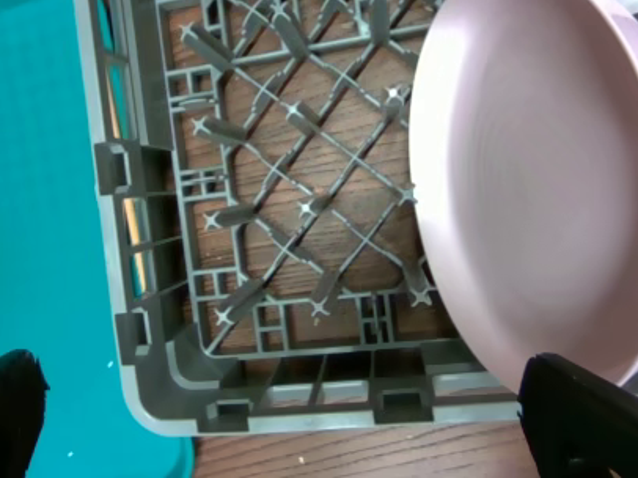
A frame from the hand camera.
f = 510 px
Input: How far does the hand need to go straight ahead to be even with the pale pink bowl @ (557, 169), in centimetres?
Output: 13.0 cm
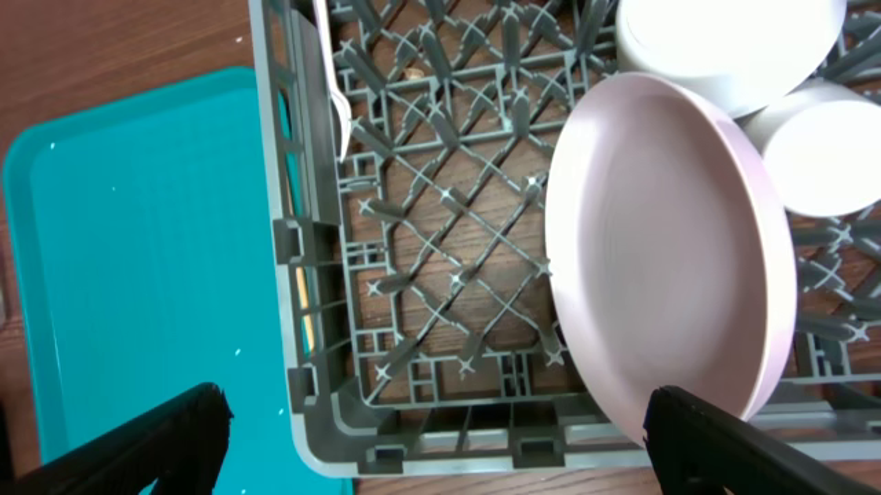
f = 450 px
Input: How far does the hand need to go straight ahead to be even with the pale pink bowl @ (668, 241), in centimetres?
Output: 13.3 cm
